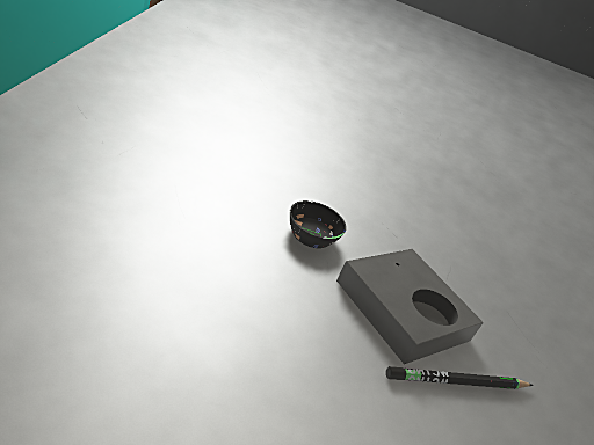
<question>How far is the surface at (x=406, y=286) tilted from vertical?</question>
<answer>90 degrees</answer>
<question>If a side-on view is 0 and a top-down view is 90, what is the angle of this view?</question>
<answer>34 degrees</answer>
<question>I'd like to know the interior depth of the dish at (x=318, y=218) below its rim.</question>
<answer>1.6 cm</answer>
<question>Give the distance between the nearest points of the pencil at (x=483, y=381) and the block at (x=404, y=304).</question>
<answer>0.9 cm</answer>
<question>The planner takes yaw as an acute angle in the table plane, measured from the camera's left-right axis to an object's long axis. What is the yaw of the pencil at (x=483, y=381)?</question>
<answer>9 degrees</answer>
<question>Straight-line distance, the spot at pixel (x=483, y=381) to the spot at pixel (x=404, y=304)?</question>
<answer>9.1 cm</answer>
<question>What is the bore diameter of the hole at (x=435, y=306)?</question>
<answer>4.4 cm</answer>
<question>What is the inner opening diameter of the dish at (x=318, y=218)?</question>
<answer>5.6 cm</answer>
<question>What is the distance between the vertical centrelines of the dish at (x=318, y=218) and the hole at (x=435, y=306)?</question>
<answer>14.2 cm</answer>
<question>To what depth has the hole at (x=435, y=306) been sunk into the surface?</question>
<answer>1.7 cm</answer>
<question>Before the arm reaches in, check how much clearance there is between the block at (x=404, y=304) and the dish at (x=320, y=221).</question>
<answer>3.5 cm</answer>
